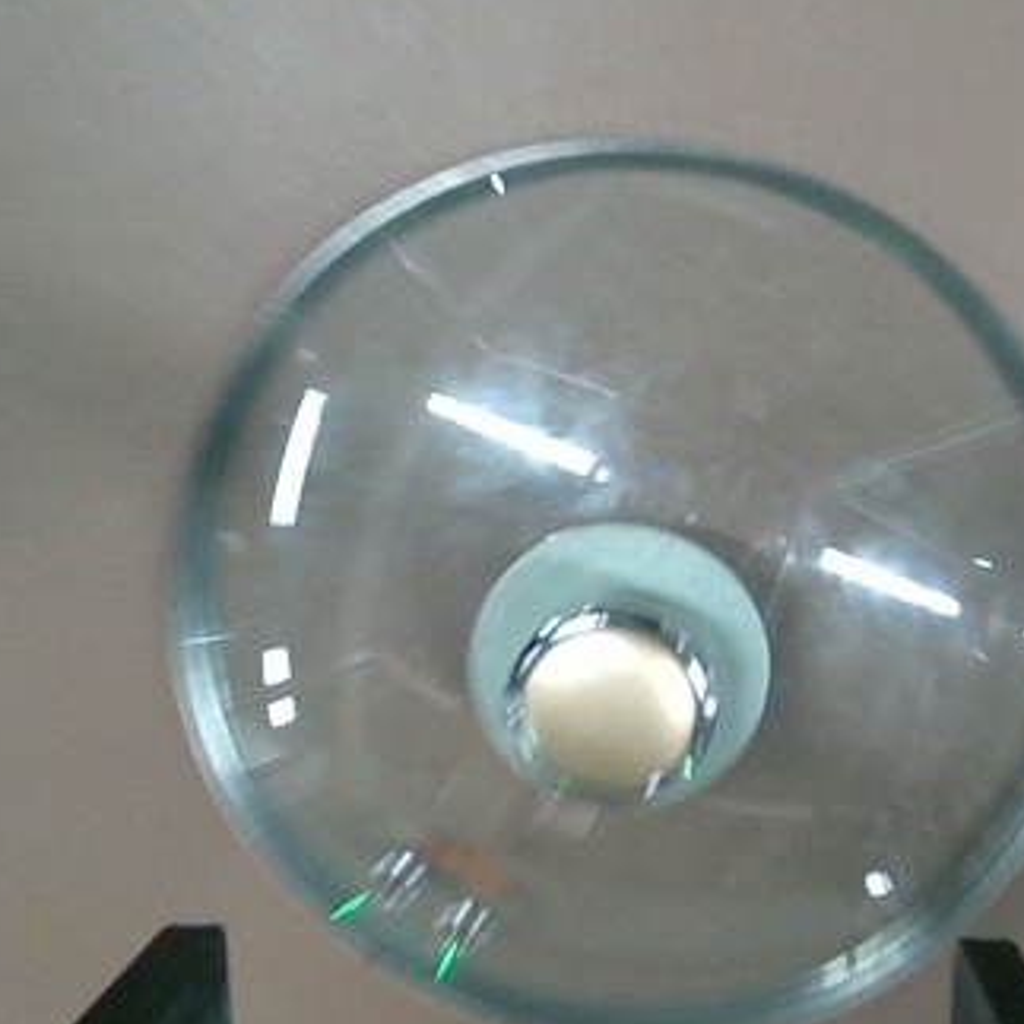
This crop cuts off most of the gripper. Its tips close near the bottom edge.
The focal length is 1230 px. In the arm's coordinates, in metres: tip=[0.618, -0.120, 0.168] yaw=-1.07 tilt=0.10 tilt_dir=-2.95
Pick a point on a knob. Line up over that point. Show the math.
Knob: pixel (613, 699)
Going straight down, the gripper lands at: (637, 738)
Error right in the image ≈ -0.005 m
Error up in the image ≈ 0.008 m
Image right, in the arm's axes = (cos(yaw), sin(yaw)) = (cos(-1.07), sin(-1.07)) = (0.480, -0.877)
Image up, in the arm's axes = (-sin(yaw), cos(yaw)) = (0.877, 0.480)
Move = error right * image right + error up * image up = -0.005 * (0.480, -0.877) + 0.008 * (0.877, 0.480) = (0.005, 0.008) m
Goal = tip + move = (0.618, -0.120) + (0.005, 0.008) = (0.623, -0.112) m
Distance to move = sqrt(0.005^2 + 0.008^2) = 0.009 m
Lined up before the move (within 0.02 m)? 0.009 < 0.02, so yes
